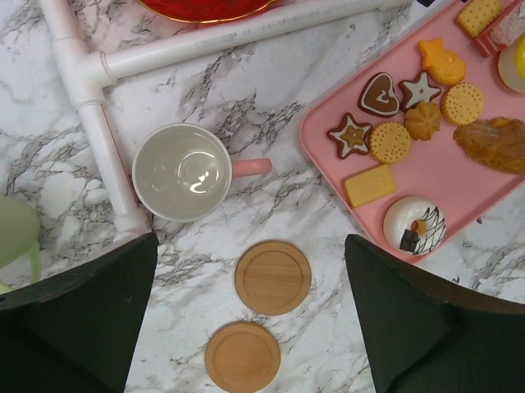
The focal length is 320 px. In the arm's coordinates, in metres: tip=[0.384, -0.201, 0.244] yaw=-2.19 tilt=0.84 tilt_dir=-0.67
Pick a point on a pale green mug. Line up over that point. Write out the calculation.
Pale green mug: at (19, 219)
Spot straight below the gripper: (248, 210)
Offset right in the image ≈ -0.233 m
Offset up in the image ≈ -0.005 m
Image right, in the arm's axes = (cos(yaw), sin(yaw)) = (cos(-2.19), sin(-2.19)) = (-0.580, -0.814)
Image up, in the arm's axes = (-sin(yaw), cos(yaw)) = (0.814, -0.580)
Move = offset right × image right + offset up × image up = -0.233 × (-0.580, -0.814) + (-0.005) × (0.814, -0.580) = (0.131, 0.193) m
New position = tip + move = (0.384, -0.201) + (0.131, 0.193) = (0.515, -0.008) m
Distance to move = √(0.131² + 0.193²) = 0.233 m
Lined up before the move (within 0.02 m)? 0.233 ≥ 0.02, so no
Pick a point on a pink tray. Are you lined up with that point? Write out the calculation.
Pink tray: at (436, 172)
Spot straight below the gripper: (248, 210)
Offset right in the image ≈ 0.224 m
Offset up in the image ≈ 0.044 m
Image right, in the arm's axes = (cos(yaw), sin(yaw)) = (cos(-2.19), sin(-2.19)) = (-0.580, -0.814)
Image up, in the arm's axes = (-sin(yaw), cos(yaw)) = (0.814, -0.580)
Move = offset right × image right + offset up × image up = 0.224 × (-0.580, -0.814) + 0.044 × (0.814, -0.580) = (-0.094, -0.208) m
New position = tip + move = (0.384, -0.201) + (-0.094, -0.208) = (0.290, -0.409) m
Distance to move = √((-0.094)² + (-0.208)²) = 0.228 m
Lined up (within 0.02 m)? 0.228 ≥ 0.02, so no
